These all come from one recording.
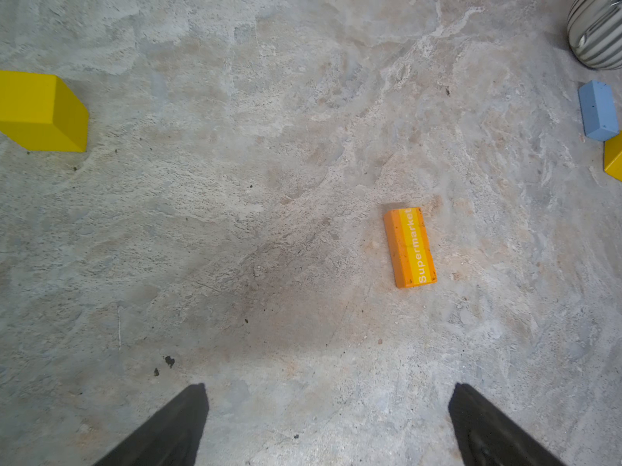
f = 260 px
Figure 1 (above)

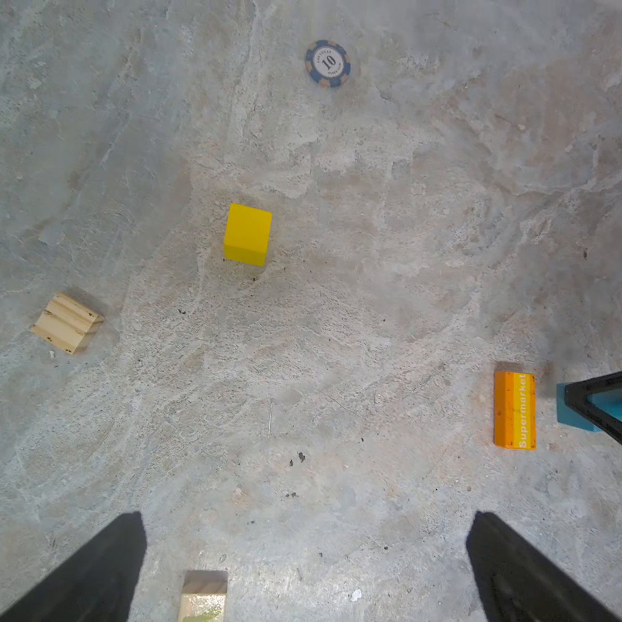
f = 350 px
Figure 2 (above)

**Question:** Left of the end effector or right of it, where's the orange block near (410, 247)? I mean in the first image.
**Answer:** right

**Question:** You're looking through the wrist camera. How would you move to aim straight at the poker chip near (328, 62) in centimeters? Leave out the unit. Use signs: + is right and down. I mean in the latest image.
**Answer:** 2, -15

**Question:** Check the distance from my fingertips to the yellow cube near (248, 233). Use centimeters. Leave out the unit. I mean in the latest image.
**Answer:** 19

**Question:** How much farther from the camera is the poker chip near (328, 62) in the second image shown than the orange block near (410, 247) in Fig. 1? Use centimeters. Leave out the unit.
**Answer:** 10

